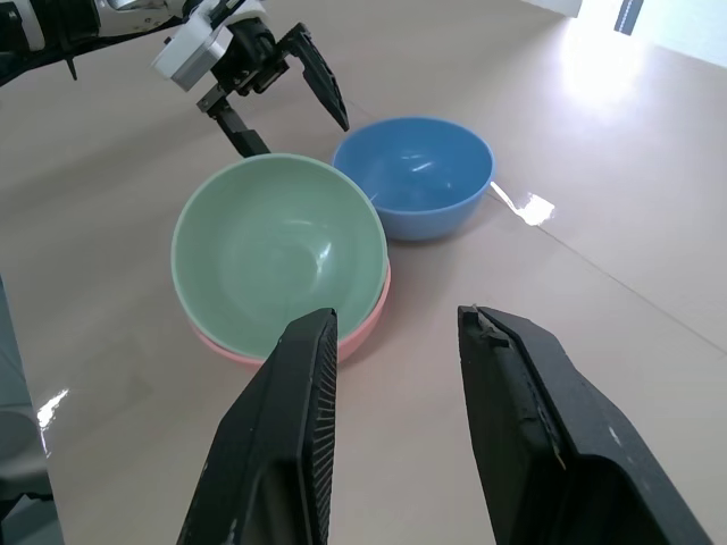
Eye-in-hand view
- Work out whether the spot at <443, 220> or the spot at <465, 313> is the more distant one.
A. the spot at <443, 220> B. the spot at <465, 313>
- A
- Work out whether the spot at <441, 274> or the spot at <265, 324> is the more distant one.
A. the spot at <265, 324> B. the spot at <441, 274>
- B
- Work out whether the spot at <504, 326> or the spot at <326, 294> is the more distant one.
A. the spot at <504, 326> B. the spot at <326, 294>
- B
- Tell me how far into the scene the spot at <150, 363> sits, measured from the camera.
A. 32.2 cm B. 20.3 cm C. 51.1 cm D. 80.9 cm
- A
- Give an estimate of the distance between the spot at <326, 294> and the spot at <150, 363>.
A. 14.3 cm B. 7.1 cm
- A
- how far apart the spot at <504, 326> and the spot at <465, 313>
- 1.4 cm
- Say how far the spot at <443, 220> is from the spot at <265, 324>.
A. 9.1 cm B. 14.5 cm
- B
